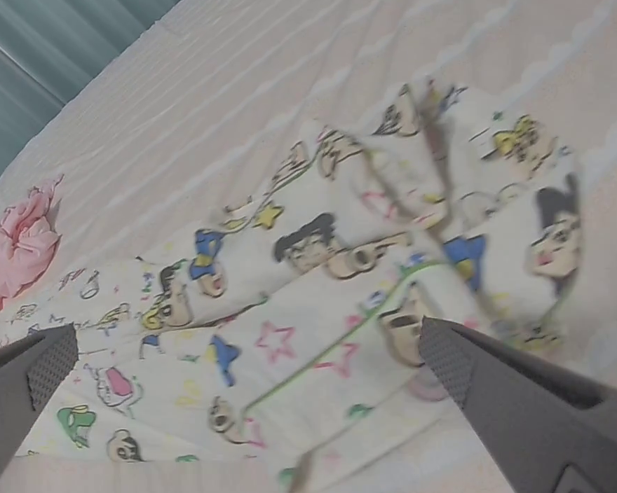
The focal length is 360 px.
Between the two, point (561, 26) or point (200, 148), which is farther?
point (200, 148)

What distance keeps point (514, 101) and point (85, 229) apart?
0.537 meters

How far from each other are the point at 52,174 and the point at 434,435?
3.021 feet

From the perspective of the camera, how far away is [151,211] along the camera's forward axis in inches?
15.61

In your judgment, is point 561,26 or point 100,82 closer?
point 561,26

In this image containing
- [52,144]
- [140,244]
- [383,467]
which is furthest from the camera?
[52,144]

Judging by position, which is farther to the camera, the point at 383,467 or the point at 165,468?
the point at 165,468

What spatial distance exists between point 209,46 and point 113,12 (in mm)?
1075

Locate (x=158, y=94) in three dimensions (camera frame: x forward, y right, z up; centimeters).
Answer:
(59.4, -27.8, 27.6)

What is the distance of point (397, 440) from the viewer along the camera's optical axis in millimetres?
175

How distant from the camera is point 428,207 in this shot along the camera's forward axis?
0.208 m

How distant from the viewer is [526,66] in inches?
9.02

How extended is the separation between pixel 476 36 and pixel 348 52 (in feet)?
0.442

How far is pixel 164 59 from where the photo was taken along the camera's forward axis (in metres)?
0.707

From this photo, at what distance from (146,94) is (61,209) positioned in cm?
28.6

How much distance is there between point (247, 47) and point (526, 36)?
0.390m

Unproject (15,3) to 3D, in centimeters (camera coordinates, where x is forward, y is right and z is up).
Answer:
(97.6, -123.0, 97.2)

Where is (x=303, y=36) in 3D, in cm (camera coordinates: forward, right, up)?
(40.7, 0.2, 26.0)

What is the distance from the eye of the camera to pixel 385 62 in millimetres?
309

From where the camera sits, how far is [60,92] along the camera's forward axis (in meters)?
1.347

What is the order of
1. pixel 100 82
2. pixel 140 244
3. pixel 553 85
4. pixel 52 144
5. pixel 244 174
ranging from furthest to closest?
pixel 100 82 → pixel 52 144 → pixel 140 244 → pixel 244 174 → pixel 553 85

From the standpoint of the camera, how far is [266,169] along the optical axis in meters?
0.328

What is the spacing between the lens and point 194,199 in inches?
14.35
